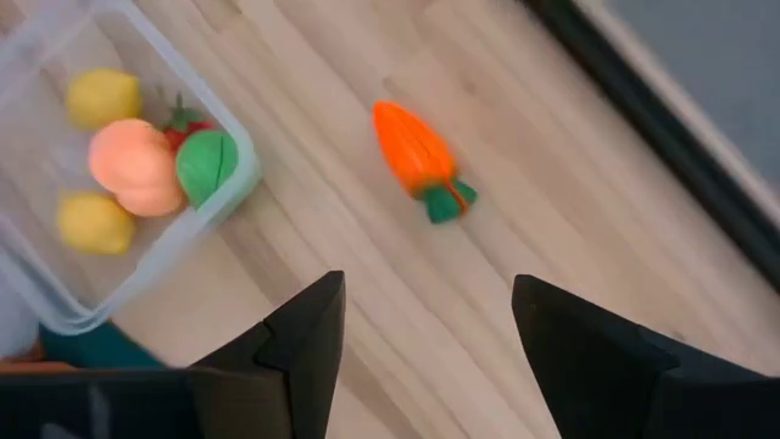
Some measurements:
(1) From the camera's view, which of the two is not the rightmost: the orange toy carrot or the red strawberry @ [185, 122]?
Solution: The red strawberry.
(2) Would choosing the orange toy carrot be an error if the request was for whichever of the orange toy carrot and the red strawberry @ [185, 122] is further right in the image?
Solution: No.
